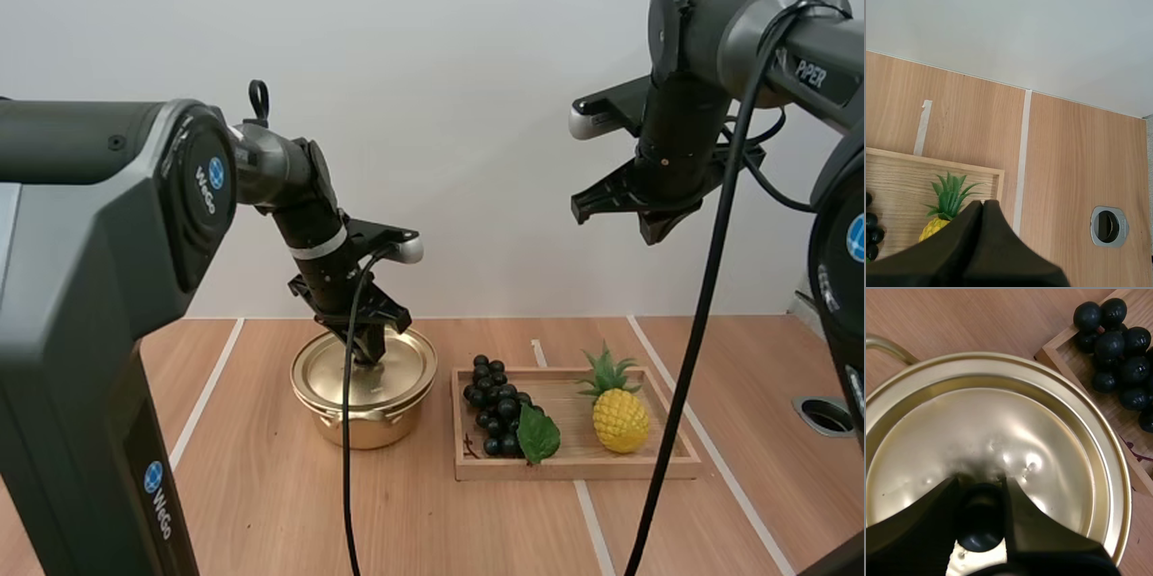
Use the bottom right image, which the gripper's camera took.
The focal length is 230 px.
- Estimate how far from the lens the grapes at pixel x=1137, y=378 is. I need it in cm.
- Somewhere near 17.0 centimeters.
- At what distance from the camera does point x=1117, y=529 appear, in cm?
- Around 13.5 centimeters.
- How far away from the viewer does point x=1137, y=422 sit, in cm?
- 21.2 centimeters.
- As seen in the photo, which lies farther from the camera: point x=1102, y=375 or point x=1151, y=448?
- The farther one is point x=1151, y=448.
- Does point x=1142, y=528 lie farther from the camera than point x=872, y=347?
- Yes
